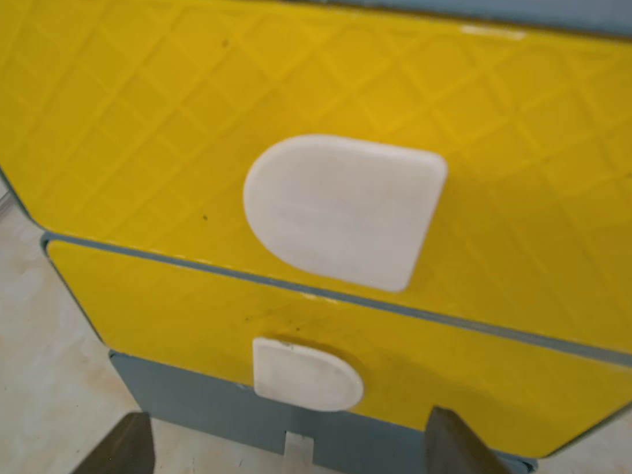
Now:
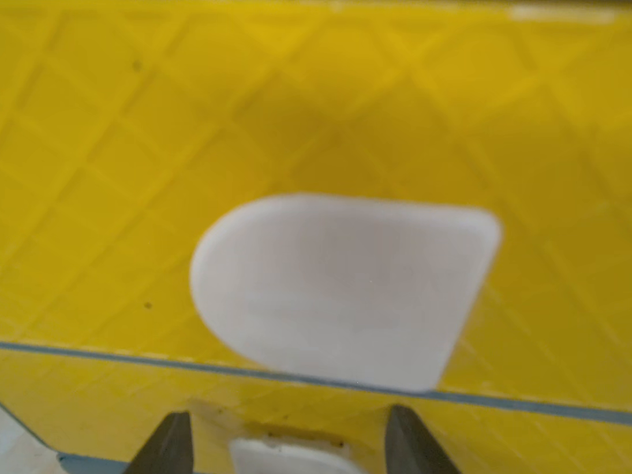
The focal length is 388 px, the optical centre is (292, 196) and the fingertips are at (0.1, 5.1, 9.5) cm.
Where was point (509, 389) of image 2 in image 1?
[468, 312]
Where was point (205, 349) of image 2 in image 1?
[242, 257]
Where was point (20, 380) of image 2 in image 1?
[97, 277]
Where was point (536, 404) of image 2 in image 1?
[489, 326]
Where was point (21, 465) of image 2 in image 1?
[71, 368]
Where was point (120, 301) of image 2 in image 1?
[185, 213]
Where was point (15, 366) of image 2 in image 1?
[96, 264]
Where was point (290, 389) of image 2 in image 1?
[303, 302]
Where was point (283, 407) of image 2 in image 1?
[297, 319]
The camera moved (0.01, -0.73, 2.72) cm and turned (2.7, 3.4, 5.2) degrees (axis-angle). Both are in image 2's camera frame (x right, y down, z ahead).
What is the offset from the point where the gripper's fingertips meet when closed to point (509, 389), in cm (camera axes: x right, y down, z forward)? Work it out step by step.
Match in image 1: (468, 312)
Lens distortion: small
Corrected for the turn = (468, 312) rotated by (-2.7, -3.4, -5.2) degrees = (454, 314)
Shift in y = 314 - 389 = -75 px
Pixels from centre = 314 - 196 = 118 px
Depth = (focal length × move down - pixels from centre × move ahead) / shift = (388 × (-0.73) - 118 × 2.72) / (-75) = (-283.24 - 320.96) / (-75) = -604.2 / (-75) = 8.1 cm
Right of the camera ≈ 4.5 cm
Down from the camera ≈ 3.7 cm
Offset = (right, down, depth) - fingertips = (4.5, 3.7, 8.1) - (0.1, 5.1, 9.5) = (4.4, -1.4, -1.4) cm
Would closing now pinch that exact spot? no
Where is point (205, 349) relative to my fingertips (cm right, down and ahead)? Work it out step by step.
Match in image 1: (242, 257)
Lens distortion: small
Corrected for the turn = (242, 257) rotated by (-2.7, -3.4, -5.2) degrees = (225, 282)
Shift in y = 282 - 349 = -67 px
Pixels from centre = 282 - 196 = 86 px
Depth = (focal length × move down - pixels from centre × move ahead) / shift = (388 × (-0.73) - 86 × 2.72) / (-67) = (-283.24 - 233.92) / (-67) = -517.16 / (-67) = 7.7 cm
Right of the camera ≈ -1.7 cm
Down from the camera ≈ 2.8 cm
Offset = (right, down, depth) - fingertips = (-1.7, 2.8, 7.7) - (0.1, 5.1, 9.5) = (-1.8, -2.3, -1.8) cm
Would closing now pinch that exact spot? no
